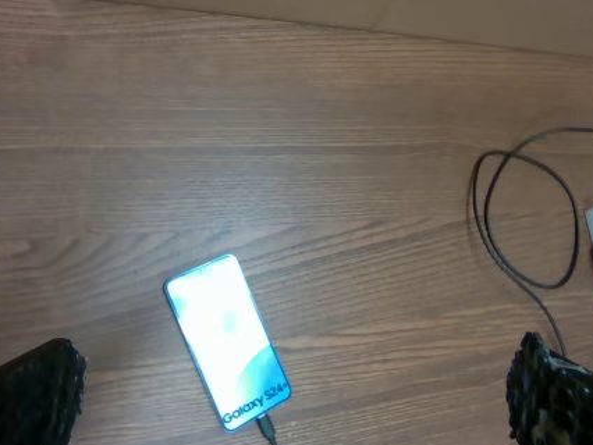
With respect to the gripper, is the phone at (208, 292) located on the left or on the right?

Left.

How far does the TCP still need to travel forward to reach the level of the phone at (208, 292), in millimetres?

294 mm.

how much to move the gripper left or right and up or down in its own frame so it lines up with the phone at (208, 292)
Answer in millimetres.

Left: 95 mm, down: 204 mm.

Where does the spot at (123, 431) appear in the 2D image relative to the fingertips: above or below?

Below.

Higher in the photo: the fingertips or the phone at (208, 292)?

The phone at (208, 292).

